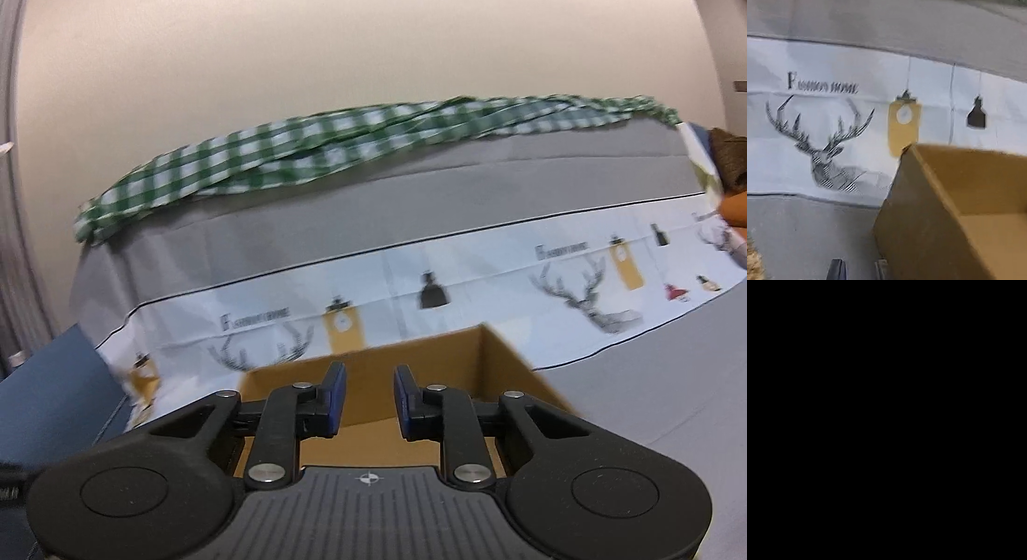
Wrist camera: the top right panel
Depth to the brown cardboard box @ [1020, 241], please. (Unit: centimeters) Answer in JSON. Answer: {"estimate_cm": 44.7}
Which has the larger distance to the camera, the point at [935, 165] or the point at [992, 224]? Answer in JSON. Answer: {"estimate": "point at [992, 224]"}
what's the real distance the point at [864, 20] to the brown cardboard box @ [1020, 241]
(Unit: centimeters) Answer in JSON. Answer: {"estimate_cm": 42.7}
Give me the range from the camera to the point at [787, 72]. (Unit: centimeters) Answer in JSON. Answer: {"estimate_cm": 52.6}
